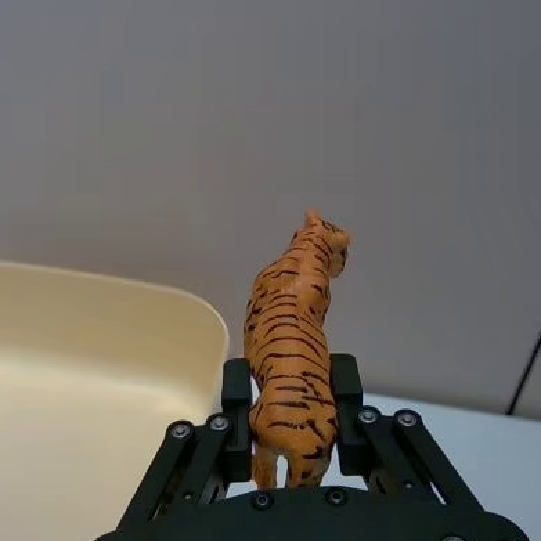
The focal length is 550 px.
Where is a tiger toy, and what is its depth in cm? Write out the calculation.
Position in the image: (295, 329)
Edges: (243, 347), (328, 353)
Size in the image = sqrt((328 - 243)**2 + (353 - 347)**2) = 85 px
Physical size ~ 2.6 cm
Depth = focal length * physical size / size in the image = 550 * 2.6 / 85 = 16.8 cm
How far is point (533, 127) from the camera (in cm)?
31.8
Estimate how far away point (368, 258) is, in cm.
36.9
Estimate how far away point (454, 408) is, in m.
0.41
